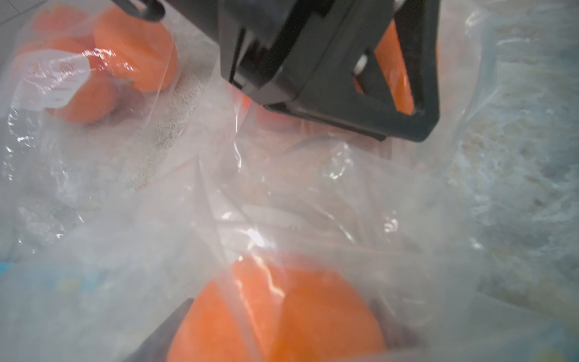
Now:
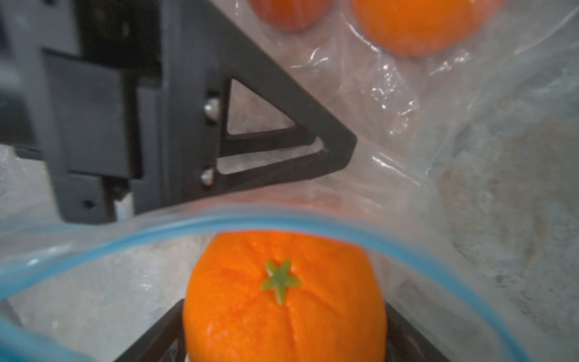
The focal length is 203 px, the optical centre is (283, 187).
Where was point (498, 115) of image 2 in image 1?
[501, 266]
